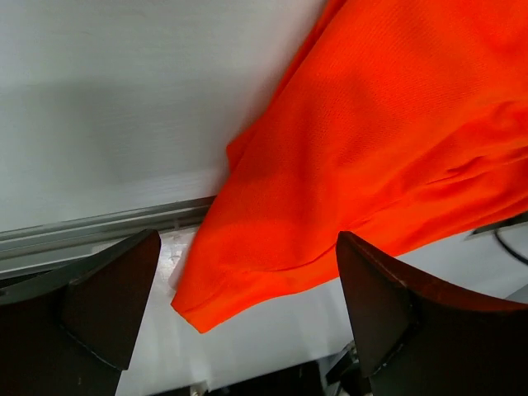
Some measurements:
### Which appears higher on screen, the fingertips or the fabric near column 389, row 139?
In the shot, the fabric near column 389, row 139 appears higher than the fingertips.

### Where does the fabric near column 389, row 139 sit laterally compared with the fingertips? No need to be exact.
It's 79 mm to the right.

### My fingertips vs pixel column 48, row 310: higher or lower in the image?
In the image, the fingertips appear higher than pixel column 48, row 310.

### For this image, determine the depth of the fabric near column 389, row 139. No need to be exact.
The fabric near column 389, row 139 sits about 180 mm away.

